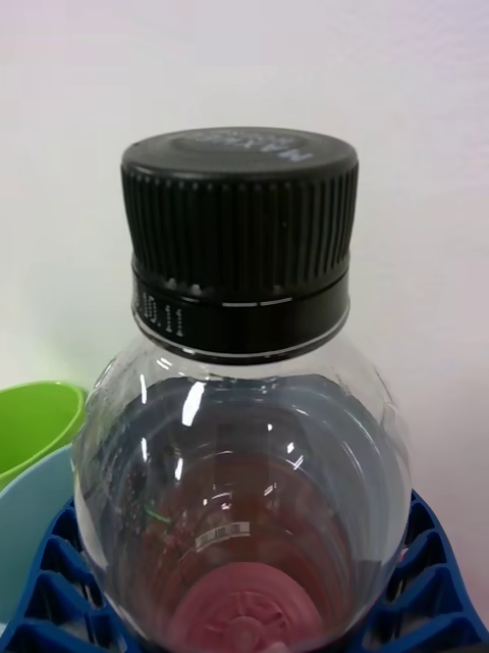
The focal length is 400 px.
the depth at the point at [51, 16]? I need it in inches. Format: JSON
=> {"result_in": 9}
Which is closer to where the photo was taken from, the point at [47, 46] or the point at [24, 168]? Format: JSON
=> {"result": "point at [47, 46]"}
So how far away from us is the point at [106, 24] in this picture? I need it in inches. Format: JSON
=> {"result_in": 9}
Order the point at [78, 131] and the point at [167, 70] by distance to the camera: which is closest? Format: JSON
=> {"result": "point at [167, 70]"}
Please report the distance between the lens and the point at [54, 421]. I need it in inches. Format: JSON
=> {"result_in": 18}
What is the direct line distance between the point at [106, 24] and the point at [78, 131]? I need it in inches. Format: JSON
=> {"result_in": 3}
